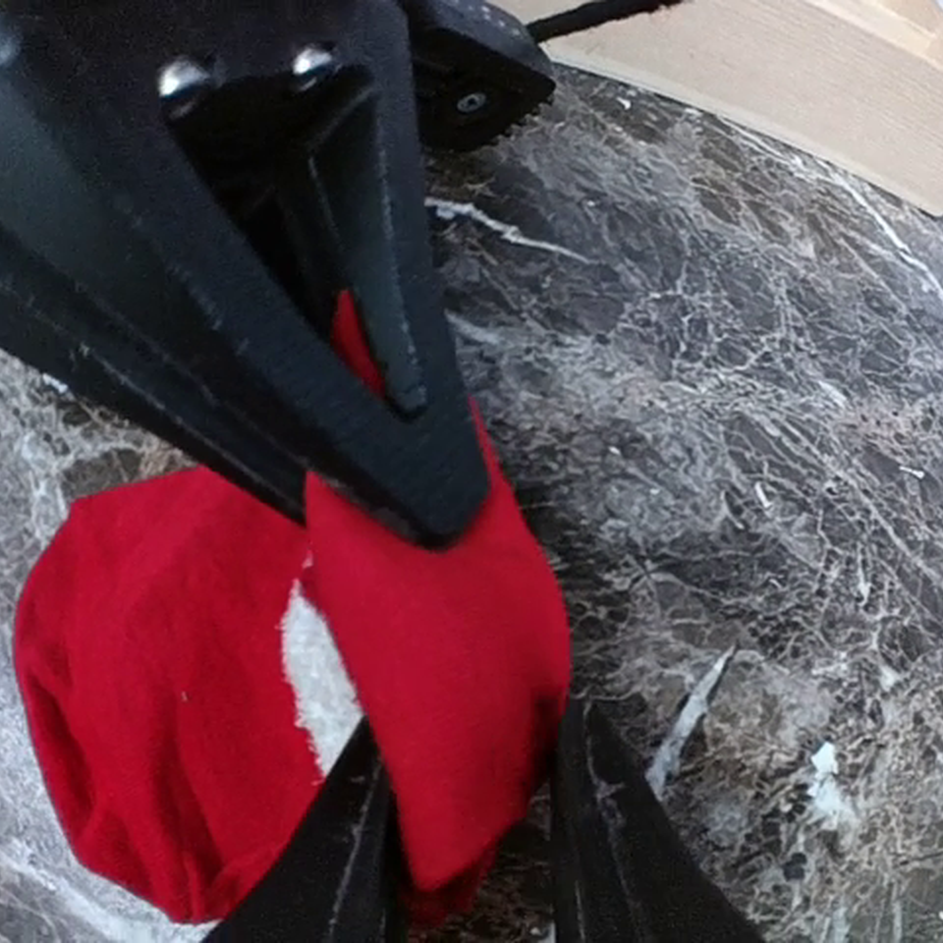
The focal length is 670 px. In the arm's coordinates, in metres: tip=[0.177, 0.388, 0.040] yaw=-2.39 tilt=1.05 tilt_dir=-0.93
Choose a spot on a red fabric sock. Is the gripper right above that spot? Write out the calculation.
Red fabric sock: at (183, 682)
Spot straight below the gripper: (481, 714)
Error right in the image ≈ -0.045 m
Error up in the image ≈ 0.003 m
Image right, in the arm's axes = (cos(yaw), sin(yaw)) = (cos(-2.39), sin(-2.39)) = (-0.731, -0.683)
Image up, in the arm's axes = (-sin(yaw), cos(yaw)) = (0.683, -0.731)
Move = error right * image right + error up * image up = -0.045 * (-0.731, -0.683) + 0.003 * (0.683, -0.731) = (0.035, 0.029) m
New position = tip + move = (0.177, 0.388) + (0.035, 0.029) = (0.212, 0.417) m
Length of the move = sqrt(0.035^2 + 0.029^2) = 0.045 m
Lined up (within 0.02 m)? 0.045 >= 0.02, so no
